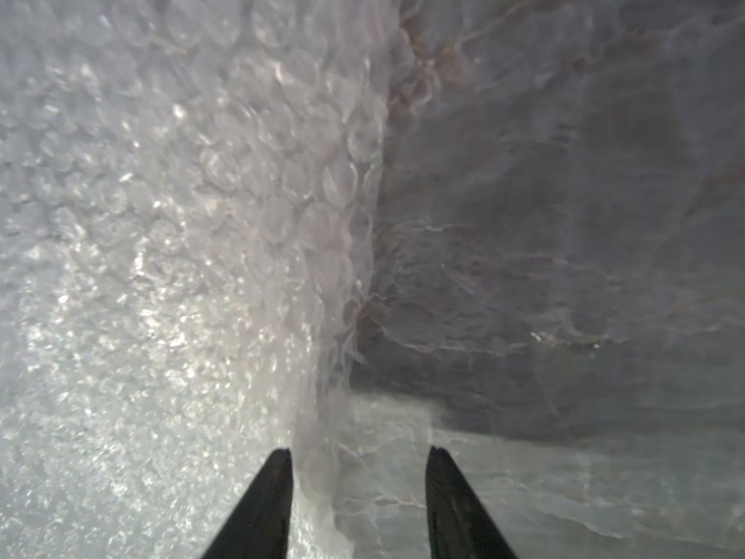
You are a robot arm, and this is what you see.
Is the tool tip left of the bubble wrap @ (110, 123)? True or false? false
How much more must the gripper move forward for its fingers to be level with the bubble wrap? 3.7 cm.
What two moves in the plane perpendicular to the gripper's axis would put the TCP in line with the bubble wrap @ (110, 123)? 6.5 cm left and 7.7 cm up.
